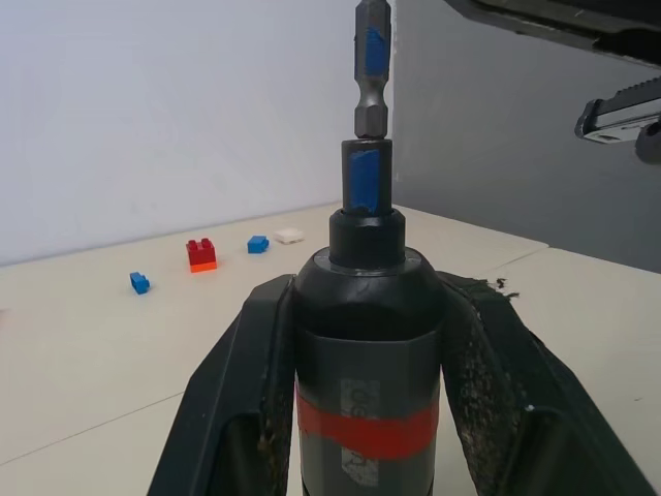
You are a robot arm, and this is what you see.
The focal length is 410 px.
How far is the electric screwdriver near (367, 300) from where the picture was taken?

7.9 cm

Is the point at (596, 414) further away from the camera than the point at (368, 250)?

no

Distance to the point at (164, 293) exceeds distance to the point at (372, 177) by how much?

36.3 cm

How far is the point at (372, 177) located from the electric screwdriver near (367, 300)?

2.4 cm

